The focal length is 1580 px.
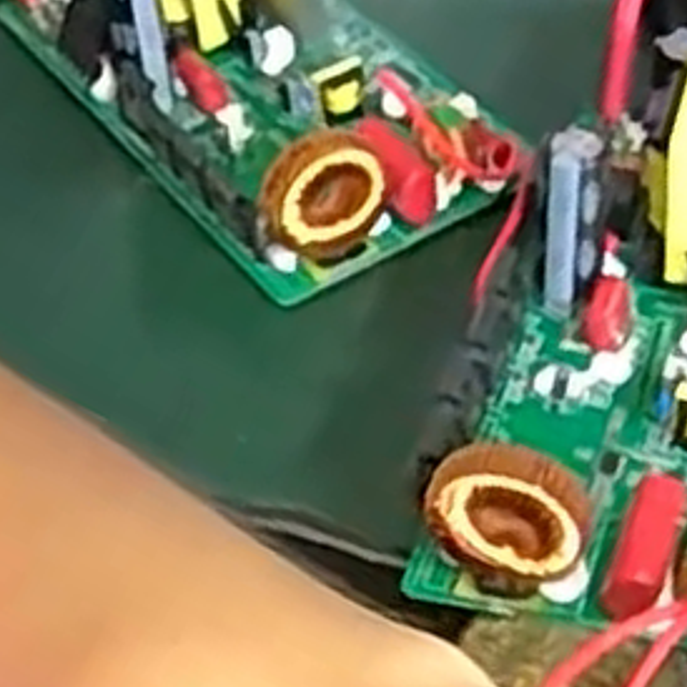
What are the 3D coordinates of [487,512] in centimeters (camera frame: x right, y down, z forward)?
(3.1, 3.6, 33.7)

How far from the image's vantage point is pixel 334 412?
42.4cm

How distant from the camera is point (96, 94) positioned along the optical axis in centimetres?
50.8

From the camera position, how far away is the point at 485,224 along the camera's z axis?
1.504ft

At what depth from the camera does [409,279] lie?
17.51 inches

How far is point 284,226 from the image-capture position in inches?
16.90

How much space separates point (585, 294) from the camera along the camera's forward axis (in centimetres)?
41.1

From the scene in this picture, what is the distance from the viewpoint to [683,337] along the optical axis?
40.8 cm

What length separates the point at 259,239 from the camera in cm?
44.1

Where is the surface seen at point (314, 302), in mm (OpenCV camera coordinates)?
(-8, -11, 438)

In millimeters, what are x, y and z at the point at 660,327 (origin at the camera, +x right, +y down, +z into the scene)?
(84, -4, 417)

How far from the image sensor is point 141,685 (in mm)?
225
